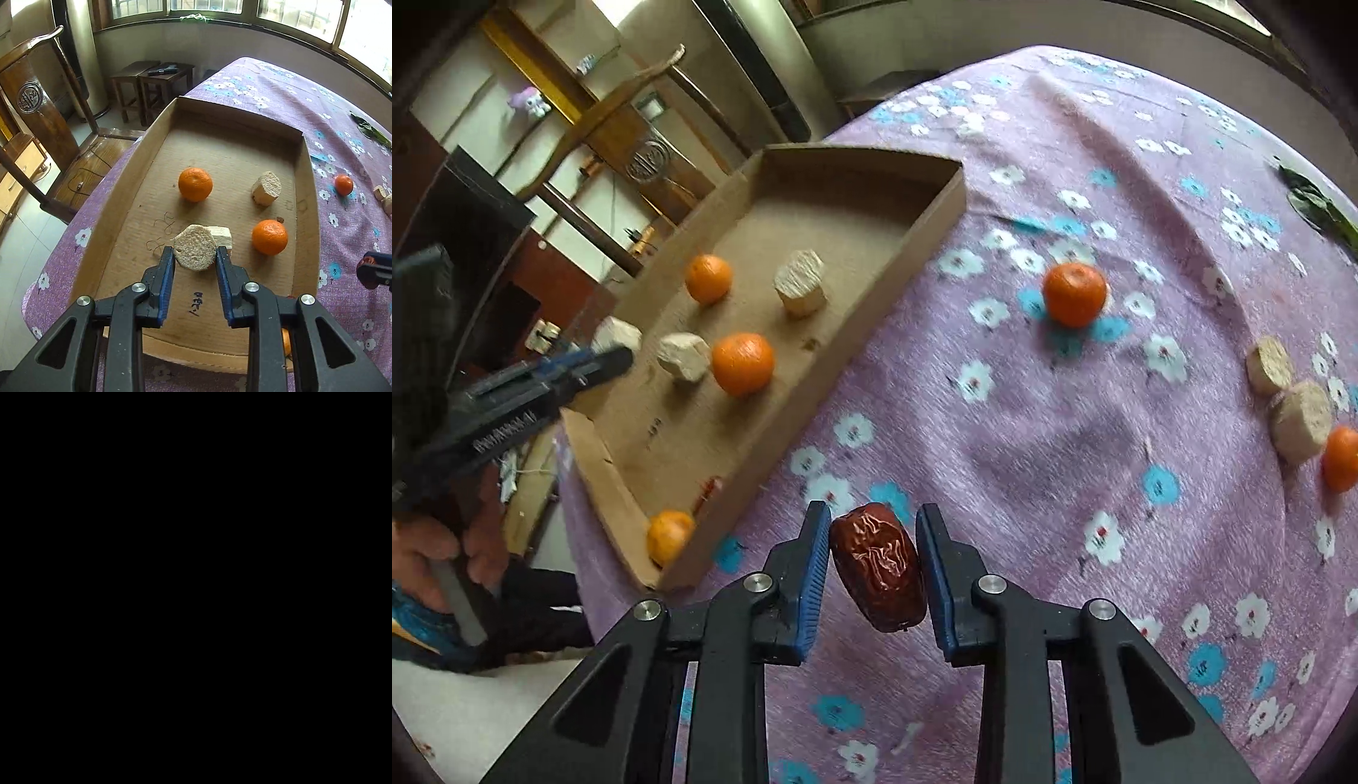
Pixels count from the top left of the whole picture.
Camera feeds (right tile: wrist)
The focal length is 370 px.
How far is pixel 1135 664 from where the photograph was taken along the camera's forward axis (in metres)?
0.048

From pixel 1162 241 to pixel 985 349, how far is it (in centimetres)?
14.5

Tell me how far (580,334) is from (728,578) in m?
1.898

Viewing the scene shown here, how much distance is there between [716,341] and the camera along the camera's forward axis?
0.783 feet

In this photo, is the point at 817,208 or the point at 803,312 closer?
the point at 803,312

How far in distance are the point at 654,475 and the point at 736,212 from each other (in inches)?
9.42

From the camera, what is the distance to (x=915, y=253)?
0.623ft

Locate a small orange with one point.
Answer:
(1341, 459)

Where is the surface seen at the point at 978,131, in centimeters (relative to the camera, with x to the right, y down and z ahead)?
(9.9, -25.9, 25.3)

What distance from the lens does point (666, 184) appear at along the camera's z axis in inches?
22.30

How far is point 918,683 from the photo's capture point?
0.129 m

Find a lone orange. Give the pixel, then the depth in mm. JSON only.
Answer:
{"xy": [1075, 294], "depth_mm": 146}

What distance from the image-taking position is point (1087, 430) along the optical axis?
0.144 meters

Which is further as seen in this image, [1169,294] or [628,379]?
[628,379]

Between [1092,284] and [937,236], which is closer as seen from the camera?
[1092,284]

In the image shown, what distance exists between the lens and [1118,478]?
0.429ft

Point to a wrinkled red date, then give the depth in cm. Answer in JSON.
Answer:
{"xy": [879, 568], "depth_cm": 10.4}

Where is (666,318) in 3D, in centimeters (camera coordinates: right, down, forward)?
(-17.2, -8.3, 27.3)

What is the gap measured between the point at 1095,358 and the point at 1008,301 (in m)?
0.056

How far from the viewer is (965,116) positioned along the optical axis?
0.888 feet
